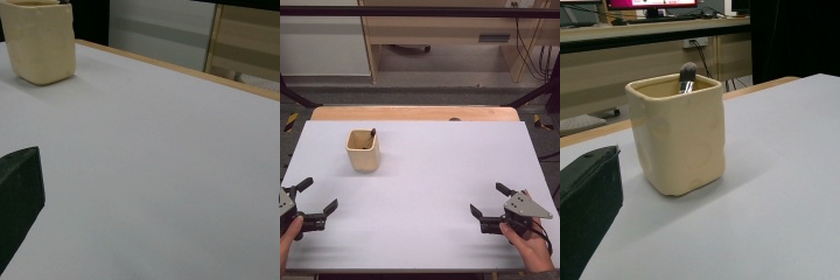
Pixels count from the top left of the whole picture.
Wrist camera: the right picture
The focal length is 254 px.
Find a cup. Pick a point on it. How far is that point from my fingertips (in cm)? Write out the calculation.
Where the fingertips would meet: at (735, 156), depth ≈ 11.4 cm
Cup: at (677, 136), depth ≈ 23.2 cm
Ahead = object depth - fingertip depth = 23.2 - 11.4 = 11.8 cm
Right of the fingertips ≈ -4.3 cm
Down from the fingertips ≈ -1.1 cm
Distance = √(ahead² + right² + down²) = √(11.8² + (-4.3)² + (-1.1)²) = 12.6 cm
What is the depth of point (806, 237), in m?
0.214
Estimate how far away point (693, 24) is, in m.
1.448
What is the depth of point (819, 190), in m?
0.266
